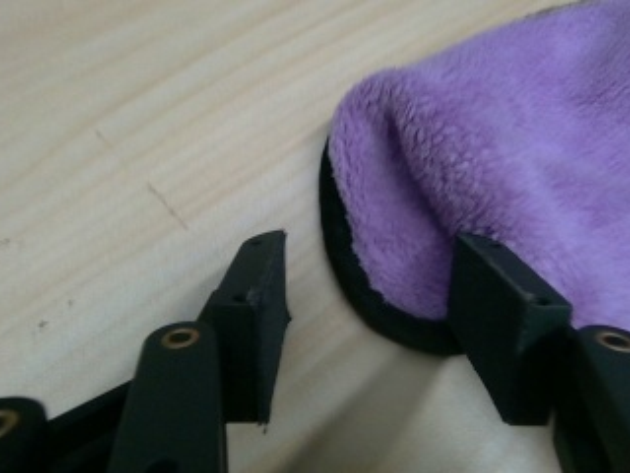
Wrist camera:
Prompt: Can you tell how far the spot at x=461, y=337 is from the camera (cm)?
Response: 9 cm

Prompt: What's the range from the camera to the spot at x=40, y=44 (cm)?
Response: 15 cm

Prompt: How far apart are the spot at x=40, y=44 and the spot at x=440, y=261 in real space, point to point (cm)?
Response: 15 cm

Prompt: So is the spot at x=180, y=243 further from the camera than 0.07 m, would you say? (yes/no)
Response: yes

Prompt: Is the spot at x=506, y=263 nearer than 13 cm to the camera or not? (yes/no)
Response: yes

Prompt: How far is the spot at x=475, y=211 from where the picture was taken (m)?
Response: 0.11 m

